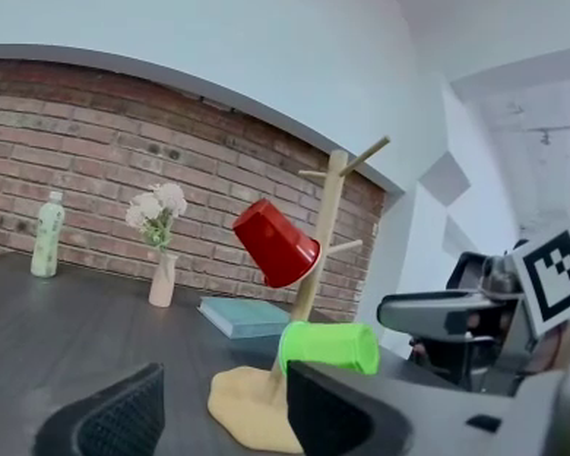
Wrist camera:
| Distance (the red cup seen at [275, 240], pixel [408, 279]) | 1.098 m |
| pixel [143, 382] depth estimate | 0.068 m |
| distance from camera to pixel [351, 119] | 0.919 m |
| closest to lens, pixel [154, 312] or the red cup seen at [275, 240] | the red cup seen at [275, 240] |
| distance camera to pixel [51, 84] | 0.422 m |
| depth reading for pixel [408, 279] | 1.075 m |
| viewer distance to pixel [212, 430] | 0.169 m |
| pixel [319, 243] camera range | 0.259 m |
